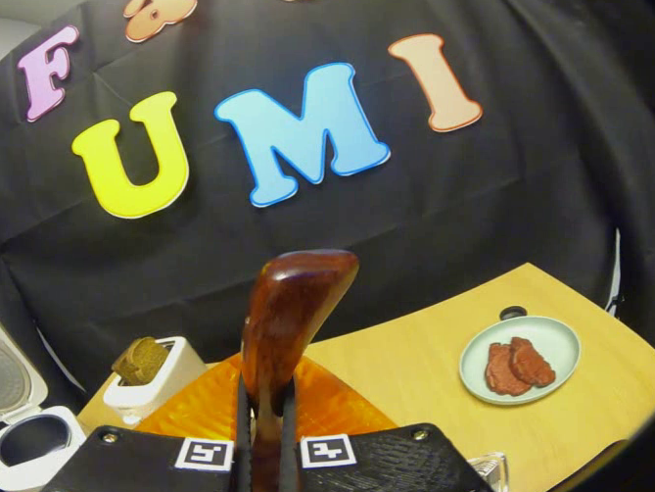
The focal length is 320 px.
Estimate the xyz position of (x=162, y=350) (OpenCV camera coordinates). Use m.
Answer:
(-0.293, 0.229, 0.495)

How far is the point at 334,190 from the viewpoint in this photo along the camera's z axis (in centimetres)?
74.6

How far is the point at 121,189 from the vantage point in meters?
0.673

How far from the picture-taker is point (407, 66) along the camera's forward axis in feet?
2.218

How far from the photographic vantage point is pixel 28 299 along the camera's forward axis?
691 mm

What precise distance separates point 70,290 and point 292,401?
97.8 centimetres

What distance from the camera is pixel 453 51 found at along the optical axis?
66.6 centimetres

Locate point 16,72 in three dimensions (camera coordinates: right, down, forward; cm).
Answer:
(-106.1, -69.4, 50.5)

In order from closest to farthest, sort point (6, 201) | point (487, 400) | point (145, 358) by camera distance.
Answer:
point (487, 400)
point (145, 358)
point (6, 201)

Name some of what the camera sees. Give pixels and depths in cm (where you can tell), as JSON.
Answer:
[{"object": "wooden spoon", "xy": [287, 323], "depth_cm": 8.5}, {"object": "wooden table", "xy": [417, 362], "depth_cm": 54.4}, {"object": "plate", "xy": [519, 360]}]

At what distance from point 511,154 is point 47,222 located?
1.376 metres

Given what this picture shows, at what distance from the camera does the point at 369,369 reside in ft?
1.874

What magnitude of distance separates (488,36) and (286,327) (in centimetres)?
103.7

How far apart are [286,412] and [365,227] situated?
2.298ft

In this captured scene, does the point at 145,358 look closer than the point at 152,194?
Yes

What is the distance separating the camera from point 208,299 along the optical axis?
78.0 cm

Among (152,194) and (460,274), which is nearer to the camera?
(152,194)

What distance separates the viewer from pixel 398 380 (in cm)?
51.3
